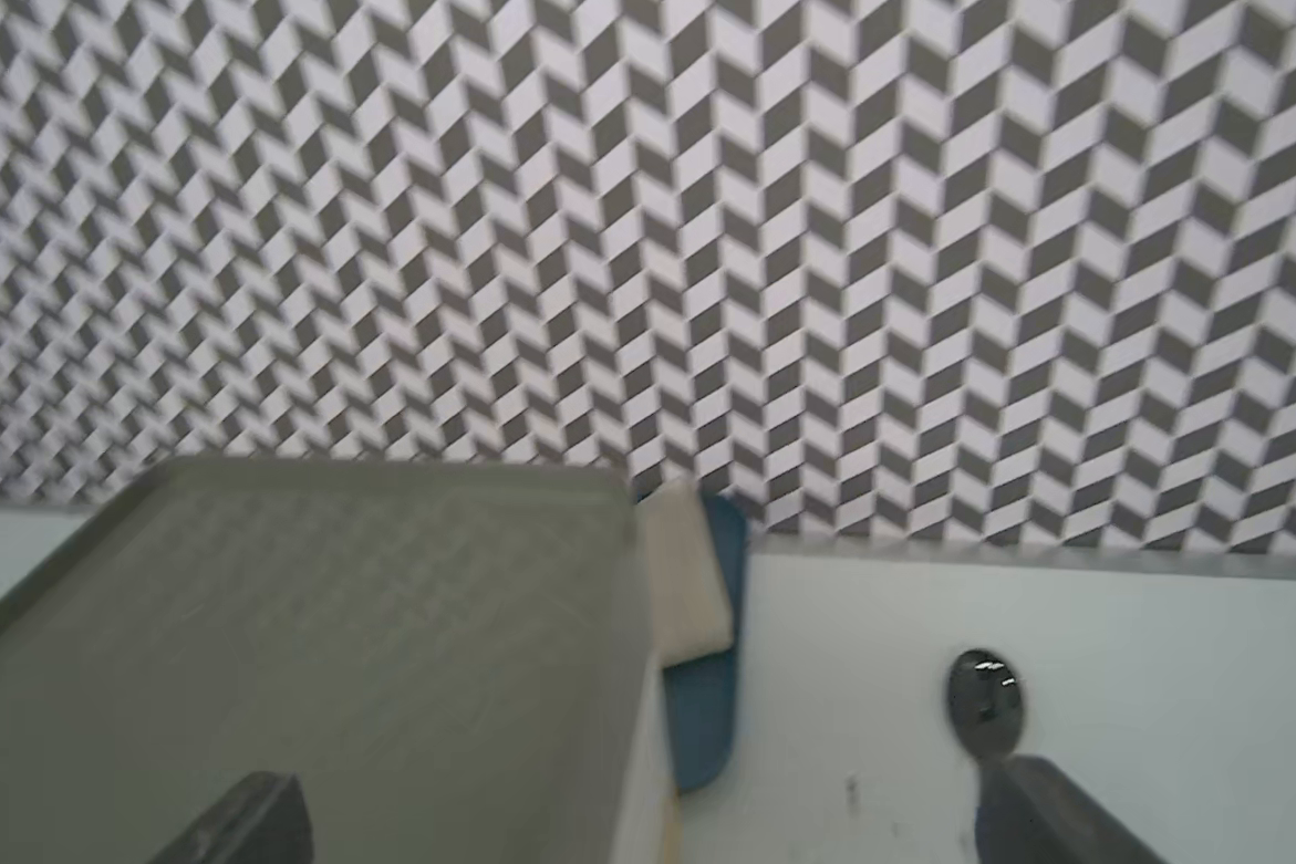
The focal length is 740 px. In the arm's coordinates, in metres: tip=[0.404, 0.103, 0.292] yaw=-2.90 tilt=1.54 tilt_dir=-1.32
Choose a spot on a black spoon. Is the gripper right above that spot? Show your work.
Black spoon: pixel (987, 698)
Where the gripper would land: below the image
Offset right in the image ≈ 0.171 m
Offset up in the image ≈ 0.210 m
Image right, in the arm's axes = (cos(yaw), sin(yaw)) = (cos(-2.90), sin(-2.90)) = (-0.971, -0.239)
Image up, in the arm's axes = (-sin(yaw), cos(yaw)) = (0.239, -0.971)
Move = offset right × image right + offset up × image up = 0.171 × (-0.971, -0.239) + 0.210 × (0.239, -0.971) = (-0.116, -0.245) m
New position = tip + move = (0.404, 0.103) + (-0.116, -0.245) = (0.288, -0.142) m
Length of the move = √((-0.116)² + (-0.245)²) = 0.271 m
Lined up (within 0.02 m)? 0.271 ≥ 0.02, so no
